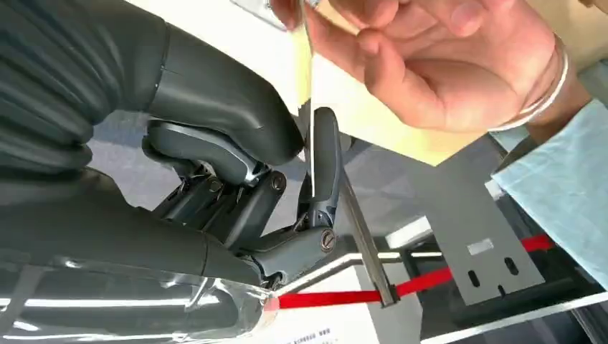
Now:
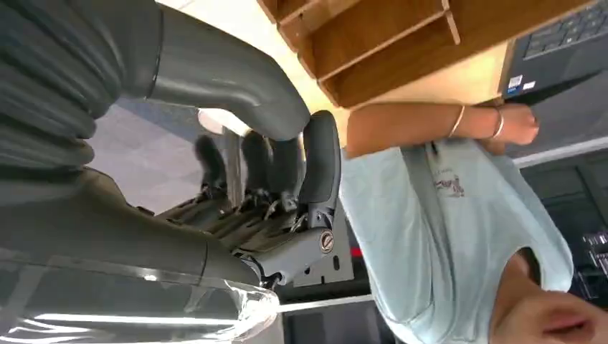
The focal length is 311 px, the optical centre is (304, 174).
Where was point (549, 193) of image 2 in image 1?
out of view
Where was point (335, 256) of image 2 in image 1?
[508, 260]
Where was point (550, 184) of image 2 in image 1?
out of view
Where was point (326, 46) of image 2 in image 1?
out of view
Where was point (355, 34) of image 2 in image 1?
out of view
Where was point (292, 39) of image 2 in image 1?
out of view
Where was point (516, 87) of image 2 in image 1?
out of view
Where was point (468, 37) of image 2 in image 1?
out of view
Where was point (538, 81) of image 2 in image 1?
out of view
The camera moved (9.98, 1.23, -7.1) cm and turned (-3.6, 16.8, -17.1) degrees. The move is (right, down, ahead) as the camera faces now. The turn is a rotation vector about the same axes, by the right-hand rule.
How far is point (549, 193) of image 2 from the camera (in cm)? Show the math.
Match in image 1: out of view, so can't triangulate
Estimated depth ≈ 319.7 cm
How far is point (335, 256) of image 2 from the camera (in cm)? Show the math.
Match in image 1: (508, 260)
Lens distortion: small
Corrected for the turn = (508, 260) rotated by (3.6, -16.8, 17.1) degrees = (369, 267)
Disparity in x = 369 - 335 = 34 px
Pixels from centre = 369 - 304 = 65 px
Depth = (focal length · move right - pixels from centre · move ahead) / disparity = (311 · 9.98 - 65 · (-7.1)) / 34 = (3103.78 - (-461.5)) / 34 = 3565.28 / 34 = 104.9 cm
